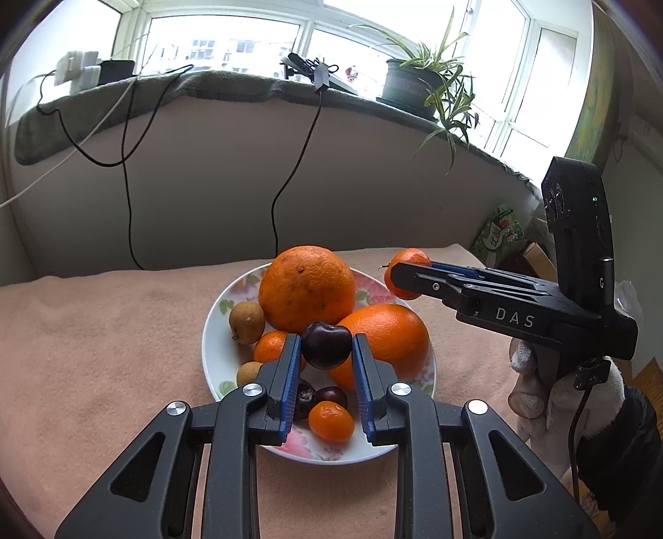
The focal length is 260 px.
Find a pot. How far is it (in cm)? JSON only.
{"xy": [408, 85], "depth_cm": 38.1}
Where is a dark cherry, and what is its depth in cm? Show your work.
Position in the image: (326, 345)
Opposite edges: (321, 369), (330, 325)
Size in pixels = √((330 - 321)² + (369 - 325)²) = 45 px
Real size ≈ 2.1 cm
Distance from the camera = focal length × real size / size in pixels = 260 × 2.1 / 45 = 12.1 cm
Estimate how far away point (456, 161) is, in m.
0.475
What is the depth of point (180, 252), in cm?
35.8
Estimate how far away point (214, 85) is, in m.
0.229
